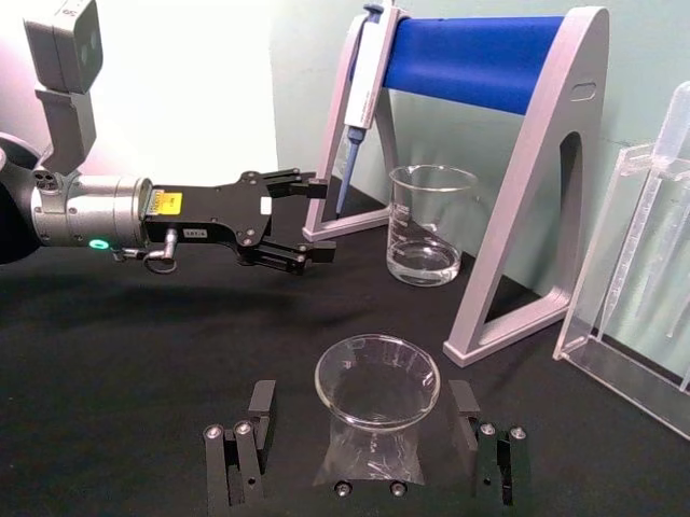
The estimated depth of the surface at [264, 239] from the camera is 329 millimetres.
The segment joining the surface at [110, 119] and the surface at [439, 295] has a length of 796 millimetres.
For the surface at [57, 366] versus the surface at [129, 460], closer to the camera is the surface at [129, 460].
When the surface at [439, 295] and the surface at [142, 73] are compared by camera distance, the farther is the surface at [142, 73].
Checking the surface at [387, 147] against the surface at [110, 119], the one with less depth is the surface at [387, 147].
